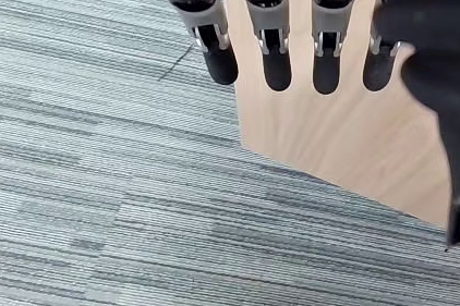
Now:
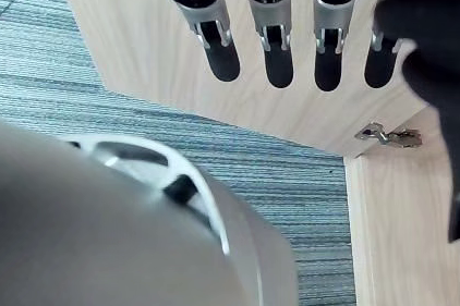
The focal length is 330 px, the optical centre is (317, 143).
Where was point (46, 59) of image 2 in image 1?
[196, 114]
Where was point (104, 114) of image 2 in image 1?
[235, 167]
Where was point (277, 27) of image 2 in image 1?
on the gripper
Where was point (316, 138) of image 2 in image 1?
[437, 215]
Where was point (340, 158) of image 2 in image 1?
hidden
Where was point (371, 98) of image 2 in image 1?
out of view
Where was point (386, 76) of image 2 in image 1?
on the gripper
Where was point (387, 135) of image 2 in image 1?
out of view
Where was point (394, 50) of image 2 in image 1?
on the gripper
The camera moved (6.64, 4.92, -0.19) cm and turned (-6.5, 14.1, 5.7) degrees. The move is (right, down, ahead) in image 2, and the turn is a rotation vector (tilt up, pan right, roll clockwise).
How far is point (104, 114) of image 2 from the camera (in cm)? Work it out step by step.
In image 1: (235, 167)
Lens distortion: small
With the camera's turn undone = (235, 167) rotated by (6.5, -14.1, -5.7) degrees = (143, 143)
Parallax in x = 143 - 104 = 39 px
Pixels from centre = 143 - 317 = -174 px
Depth = (focal length · move right - pixels from centre · move ahead) / parallax = (330 · 6.64 - (-174) · (-0.19)) / 39 = (2191.2 - 33.06) / 39 = 2158.14 / 39 = 55.3 cm
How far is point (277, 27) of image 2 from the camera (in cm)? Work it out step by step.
In image 1: it moves with the camera, so can't triangulate
Depth ≈ 16.6 cm
